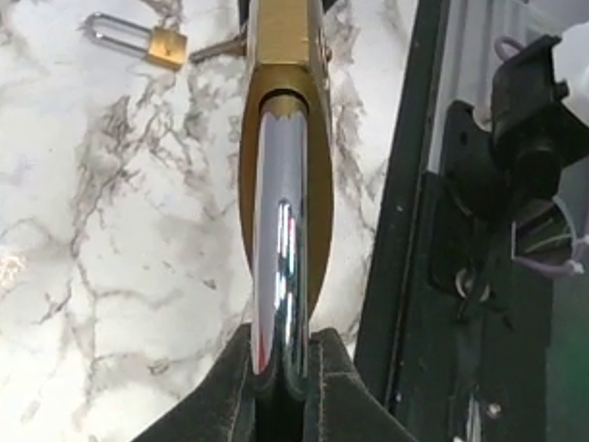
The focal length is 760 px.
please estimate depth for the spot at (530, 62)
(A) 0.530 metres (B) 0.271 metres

A

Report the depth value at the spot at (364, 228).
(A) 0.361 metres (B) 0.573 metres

B

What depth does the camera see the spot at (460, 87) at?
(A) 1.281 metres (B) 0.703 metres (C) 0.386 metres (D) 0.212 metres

B

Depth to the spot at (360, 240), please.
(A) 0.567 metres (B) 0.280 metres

A

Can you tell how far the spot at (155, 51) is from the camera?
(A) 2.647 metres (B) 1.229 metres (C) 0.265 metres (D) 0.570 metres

D

